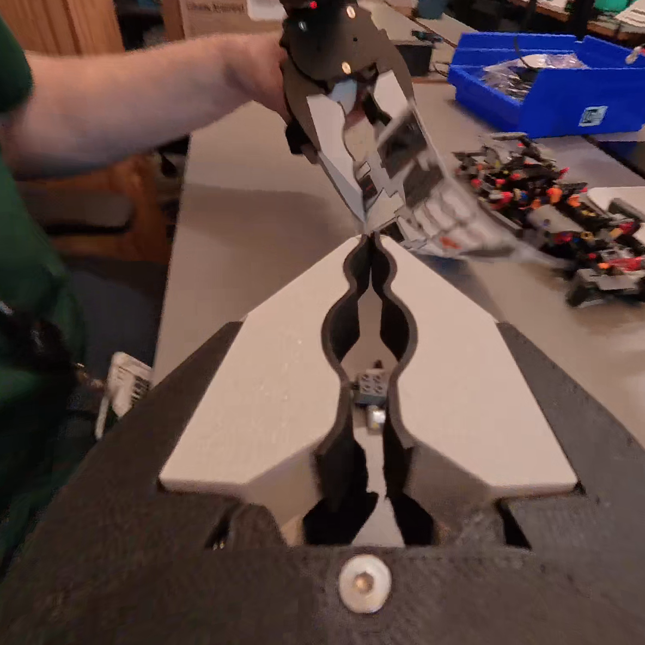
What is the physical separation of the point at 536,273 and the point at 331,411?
36.6 centimetres

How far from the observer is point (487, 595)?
0.164ft

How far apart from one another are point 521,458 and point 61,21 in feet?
2.51

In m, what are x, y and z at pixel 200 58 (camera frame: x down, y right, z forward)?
(-0.233, -0.103, 0.375)

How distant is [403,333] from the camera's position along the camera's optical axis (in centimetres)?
10.1

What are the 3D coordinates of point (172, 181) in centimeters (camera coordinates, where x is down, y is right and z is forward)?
(-43.6, -43.6, 133.9)

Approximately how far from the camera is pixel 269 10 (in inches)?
26.79

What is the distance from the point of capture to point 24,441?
279mm

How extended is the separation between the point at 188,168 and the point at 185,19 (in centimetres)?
33.0

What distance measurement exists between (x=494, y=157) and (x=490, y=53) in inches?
15.40

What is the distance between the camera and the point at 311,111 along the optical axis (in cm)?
31.9

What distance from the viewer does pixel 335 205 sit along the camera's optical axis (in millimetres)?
455

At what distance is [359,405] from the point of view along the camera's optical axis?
0.28 metres

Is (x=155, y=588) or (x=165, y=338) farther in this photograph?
(x=165, y=338)

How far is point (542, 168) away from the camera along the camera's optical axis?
0.44 metres

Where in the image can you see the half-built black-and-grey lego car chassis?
(577,216)

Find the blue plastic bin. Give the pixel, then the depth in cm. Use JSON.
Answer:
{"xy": [560, 91], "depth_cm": 55.2}
